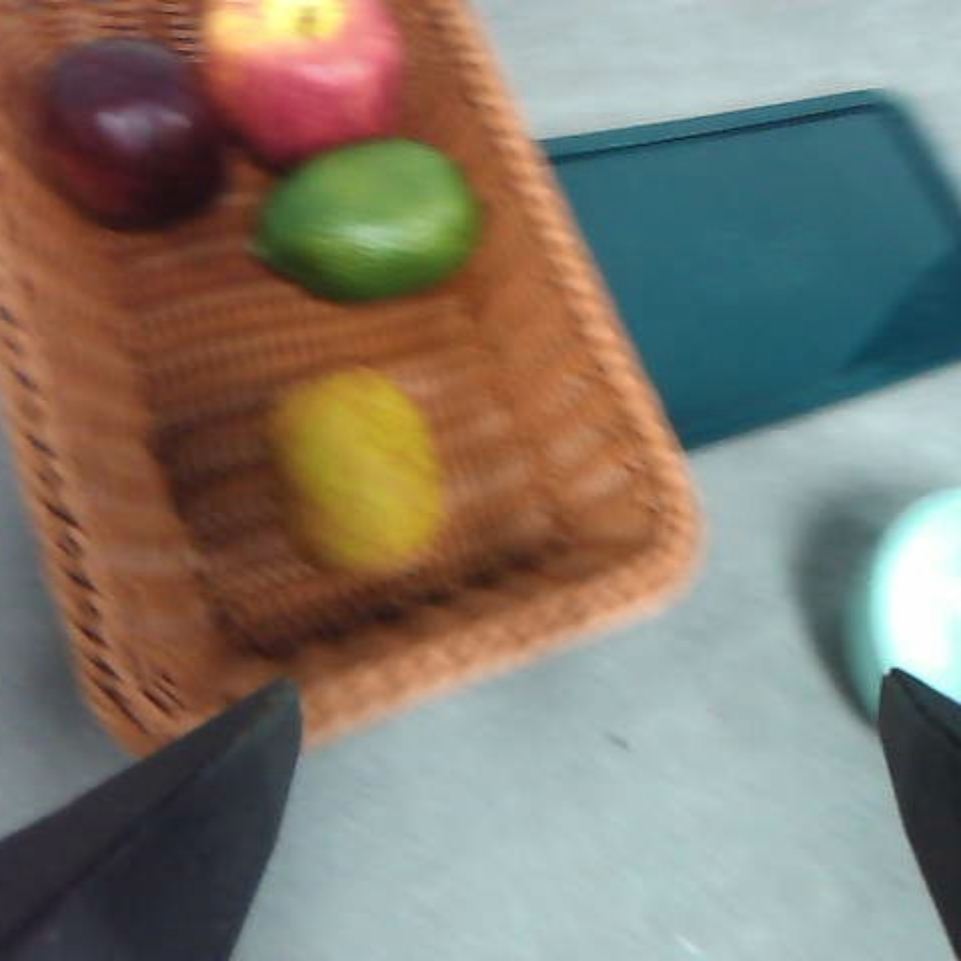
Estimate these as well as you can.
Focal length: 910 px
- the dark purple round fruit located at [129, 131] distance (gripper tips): 28 cm.
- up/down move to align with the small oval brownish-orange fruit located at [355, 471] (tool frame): Down 3 cm.
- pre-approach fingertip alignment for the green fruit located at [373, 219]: Left 8 cm and up 4 cm.
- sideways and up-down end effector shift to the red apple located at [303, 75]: Left 10 cm and up 9 cm.
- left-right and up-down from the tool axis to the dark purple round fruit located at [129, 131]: Left 16 cm and up 7 cm.
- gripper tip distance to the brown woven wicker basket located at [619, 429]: 21 cm.
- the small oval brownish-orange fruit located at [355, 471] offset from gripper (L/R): Left 8 cm.
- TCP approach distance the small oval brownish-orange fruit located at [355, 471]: 17 cm.
